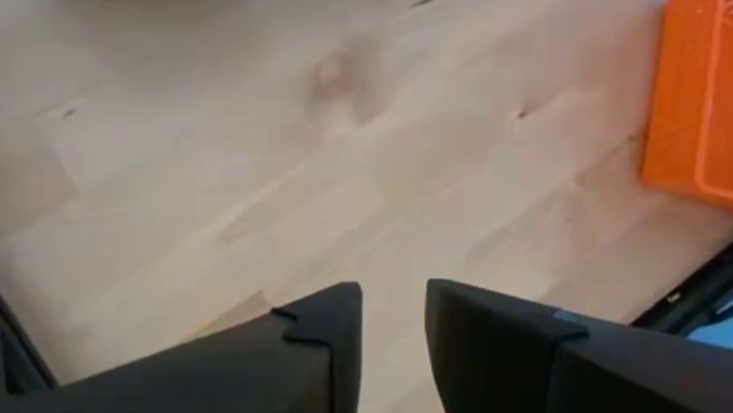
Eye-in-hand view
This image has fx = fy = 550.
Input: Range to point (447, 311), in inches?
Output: about 3.6 in
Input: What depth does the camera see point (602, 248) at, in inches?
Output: about 14.1 in
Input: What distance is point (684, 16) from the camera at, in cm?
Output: about 35.8 cm
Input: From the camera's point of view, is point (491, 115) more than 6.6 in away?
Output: yes
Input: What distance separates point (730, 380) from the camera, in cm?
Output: about 5.0 cm
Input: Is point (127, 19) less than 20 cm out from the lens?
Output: no
